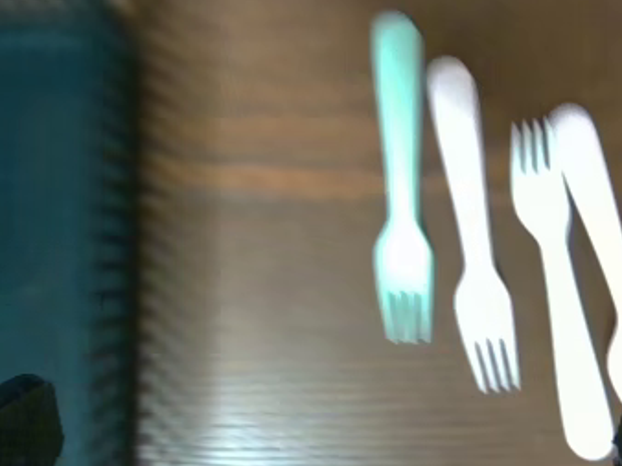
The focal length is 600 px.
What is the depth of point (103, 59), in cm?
26.3
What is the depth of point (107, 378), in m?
0.275
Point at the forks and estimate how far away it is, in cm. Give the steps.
Location: (464, 214)
Endpoints: (442, 58), (497, 390)
Size in the image = √((497 − 442)² + (390 − 58)²) = 337 px
Real size ≈ 16.7 cm
Distance = focal length × real size / size in the image = 600 × 16.7 / 337 = 29.7 cm
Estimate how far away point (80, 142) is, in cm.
29.8
